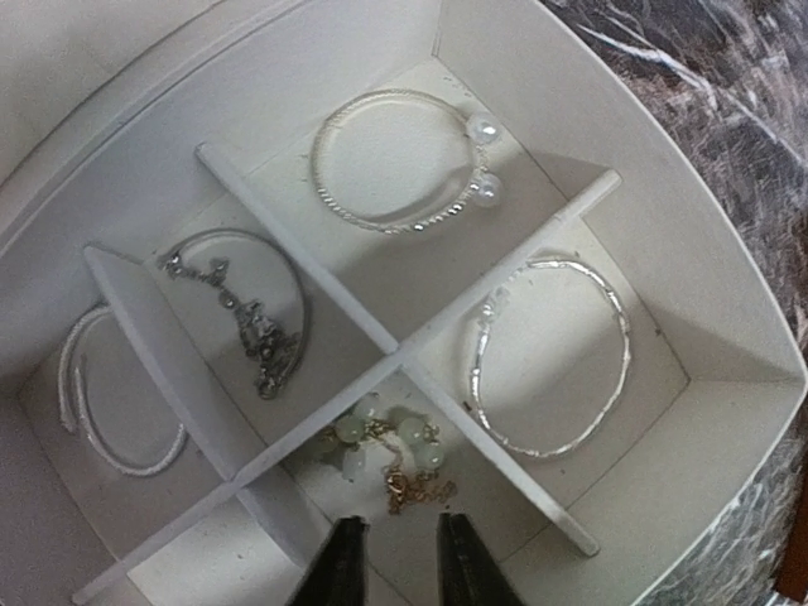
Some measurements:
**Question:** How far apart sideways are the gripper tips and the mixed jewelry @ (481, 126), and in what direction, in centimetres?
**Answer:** Right 2.6 centimetres.

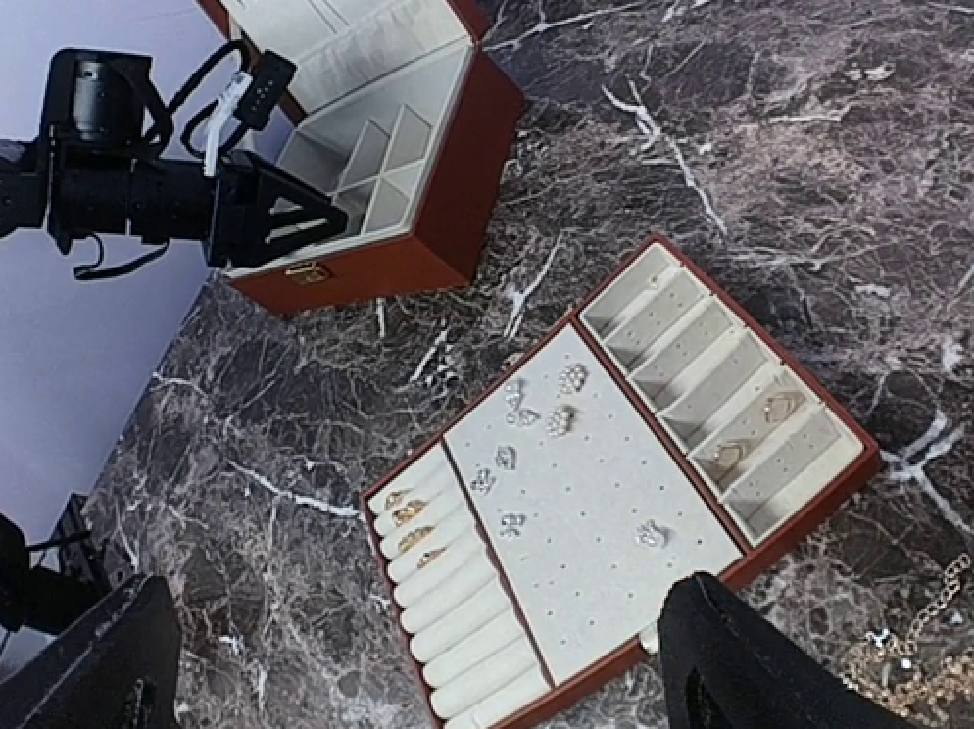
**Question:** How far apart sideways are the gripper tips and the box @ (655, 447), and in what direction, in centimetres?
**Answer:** Right 9.6 centimetres.

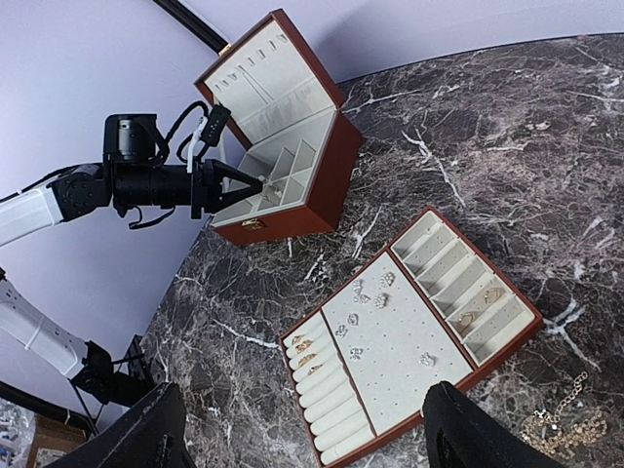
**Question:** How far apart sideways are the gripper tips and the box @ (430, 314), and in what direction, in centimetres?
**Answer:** Right 10.1 centimetres.

